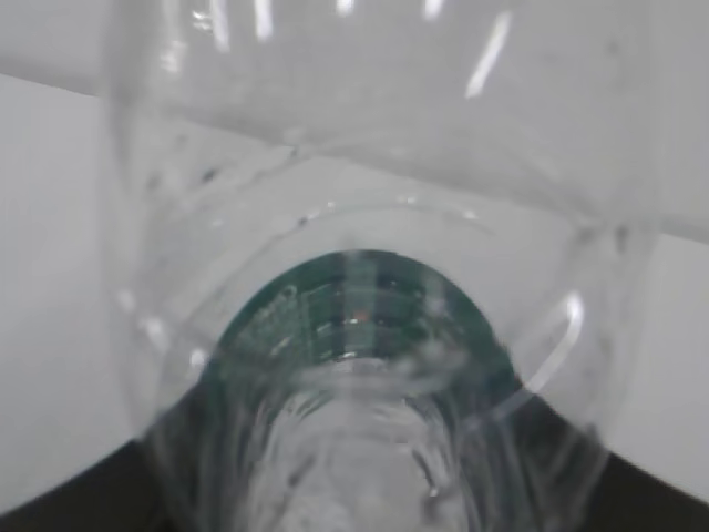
Work out how far the spot at (676,43) is from the camera's viewpoint. Tell me briefly.
I'd say 0.324 m.
Work out how far the spot at (95,379) is from the camera's viewpoint. Tell me briefly.
I'd say 0.311 m.
Work out how far the spot at (527,63) is from the camera's viewpoint. Tell me briefly.
I'd say 0.361 m.
Work out how far the spot at (678,399) is from the camera's viewpoint. Tell me briefly.
I'd say 0.315 m.
Work out how far the spot at (629,391) is from the camera's viewpoint. Tell me briefly.
I'd say 0.318 m.
Work out how far the spot at (572,484) is from the camera's viewpoint. Tell me briefly.
I'd say 0.068 m.
